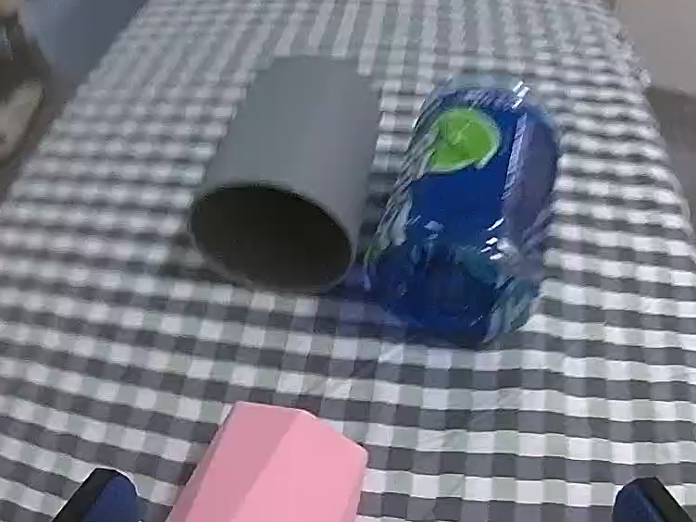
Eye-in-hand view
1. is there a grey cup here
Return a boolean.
true
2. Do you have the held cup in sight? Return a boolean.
false
